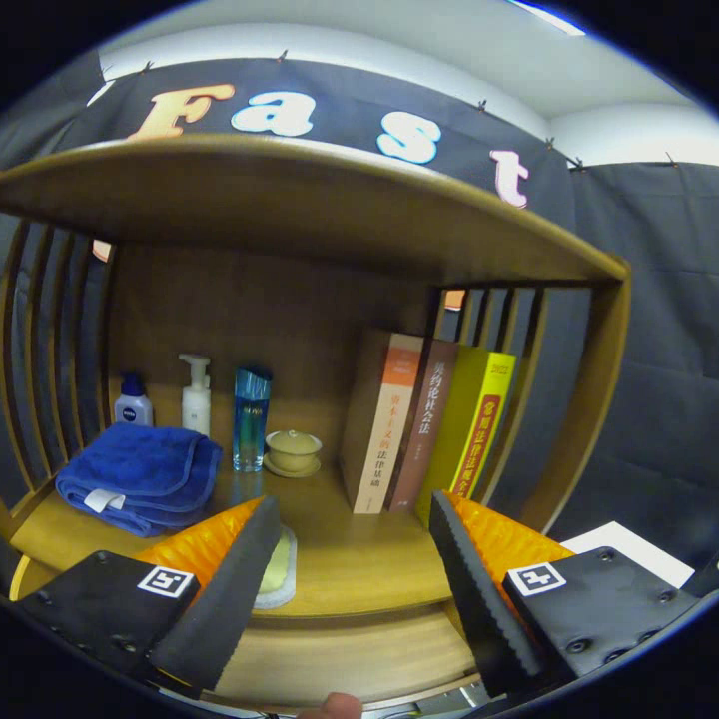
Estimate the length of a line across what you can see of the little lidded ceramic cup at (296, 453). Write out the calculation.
Actual size ≈ 7.9 cm
Opposite edges: (266, 452), (319, 455)
Apparent size = √((319 − 266)² + (455 − 452)²) = 53 px
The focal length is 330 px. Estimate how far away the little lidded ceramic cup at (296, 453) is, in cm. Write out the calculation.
Distance = focal length × actual size / apparent size = 330 × 7.9 / 53 = 49.2 cm
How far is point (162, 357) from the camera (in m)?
0.458
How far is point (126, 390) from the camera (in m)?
0.419
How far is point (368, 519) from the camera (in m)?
0.396
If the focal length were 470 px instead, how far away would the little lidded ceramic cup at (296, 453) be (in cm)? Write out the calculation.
Distance = focal length × actual size / apparent size = 470 × 7.9 / 53 = 70.1 cm
